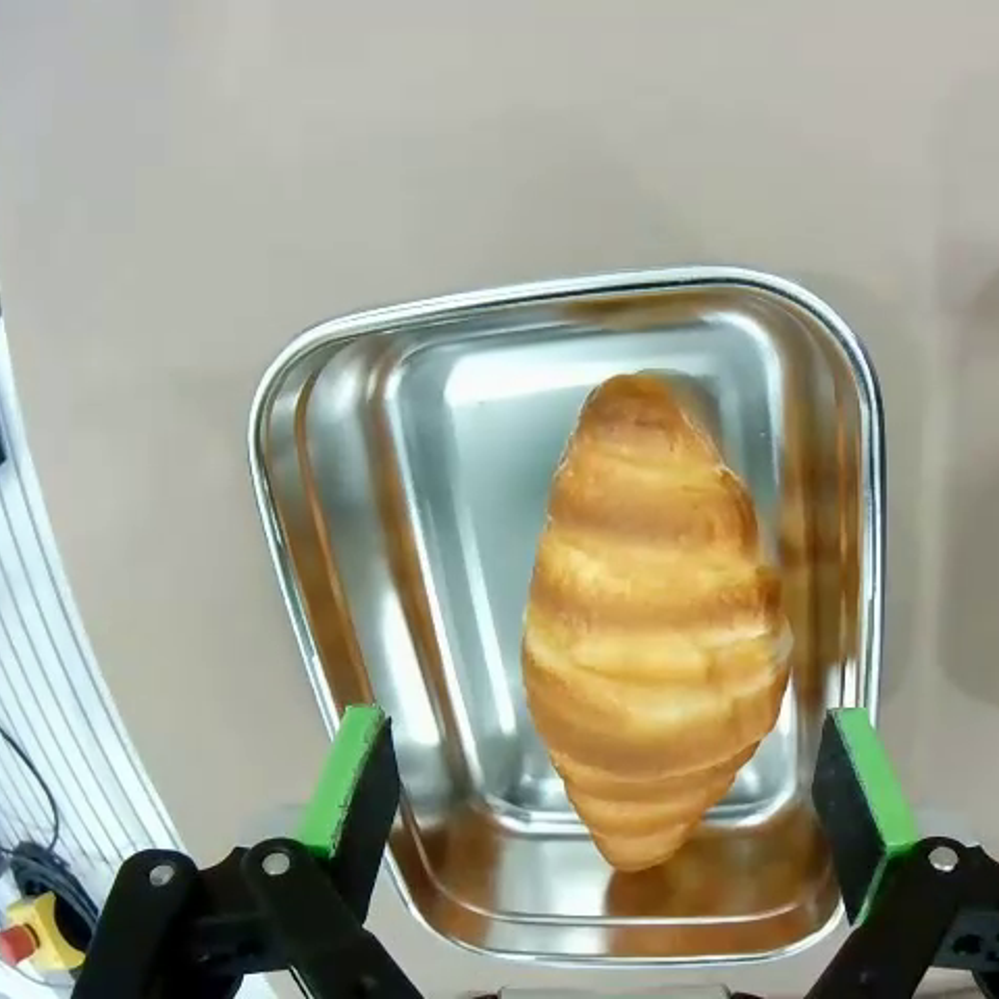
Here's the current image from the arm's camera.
Q: To pick up the bread, how wide is it across?
A: 6.4 centimeters
Q: Quick one: depth of the bread?
A: 16.5 centimeters
